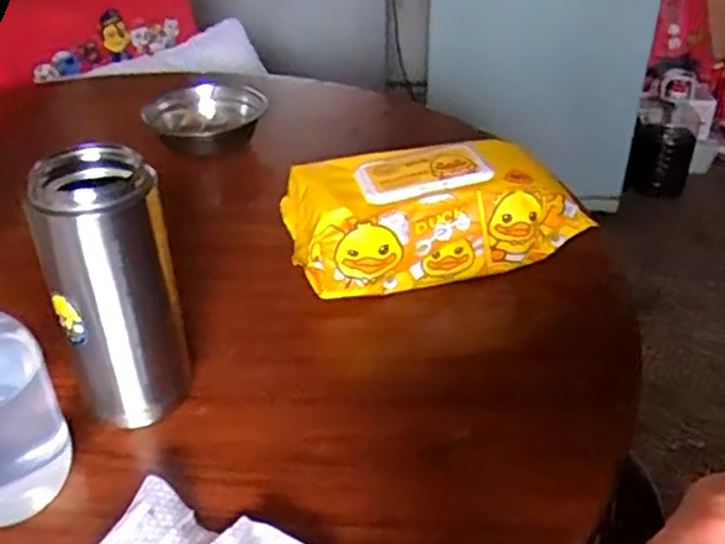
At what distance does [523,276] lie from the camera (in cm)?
56.2

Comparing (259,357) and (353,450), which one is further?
(259,357)

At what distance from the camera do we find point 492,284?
56.0 centimetres

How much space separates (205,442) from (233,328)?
10.0 cm

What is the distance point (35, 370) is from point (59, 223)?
7.5cm

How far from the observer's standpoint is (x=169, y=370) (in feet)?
1.465

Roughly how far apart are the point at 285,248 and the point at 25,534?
0.272 meters

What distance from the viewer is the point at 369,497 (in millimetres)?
392

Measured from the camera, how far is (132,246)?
397 mm

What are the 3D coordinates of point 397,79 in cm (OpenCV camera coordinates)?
(10.8, -59.4, 229.9)

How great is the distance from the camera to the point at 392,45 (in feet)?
7.363

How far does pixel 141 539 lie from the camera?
35.9 centimetres

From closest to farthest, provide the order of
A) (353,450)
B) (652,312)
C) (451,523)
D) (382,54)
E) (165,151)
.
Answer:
(451,523), (353,450), (165,151), (652,312), (382,54)

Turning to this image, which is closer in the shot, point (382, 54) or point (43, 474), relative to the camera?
point (43, 474)

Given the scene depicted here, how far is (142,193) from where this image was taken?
15.48 inches

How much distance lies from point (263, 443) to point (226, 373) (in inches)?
2.63

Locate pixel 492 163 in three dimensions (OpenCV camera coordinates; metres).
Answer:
(0.099, -0.083, 0.568)

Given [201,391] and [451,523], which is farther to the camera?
[201,391]

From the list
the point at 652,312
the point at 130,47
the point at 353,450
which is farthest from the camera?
the point at 652,312

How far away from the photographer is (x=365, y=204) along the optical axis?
1.730 ft

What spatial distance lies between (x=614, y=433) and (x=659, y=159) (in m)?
1.911

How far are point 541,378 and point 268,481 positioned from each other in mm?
184

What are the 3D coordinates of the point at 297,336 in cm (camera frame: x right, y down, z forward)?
(-4.4, 4.4, 51.1)
